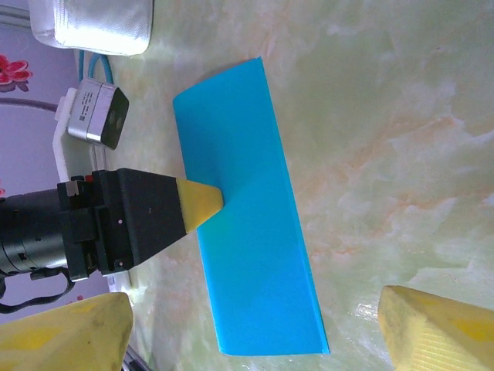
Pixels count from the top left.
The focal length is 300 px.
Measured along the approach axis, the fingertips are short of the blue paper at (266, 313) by 8 cm.
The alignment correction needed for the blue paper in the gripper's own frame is 1 cm to the right and 10 cm down.
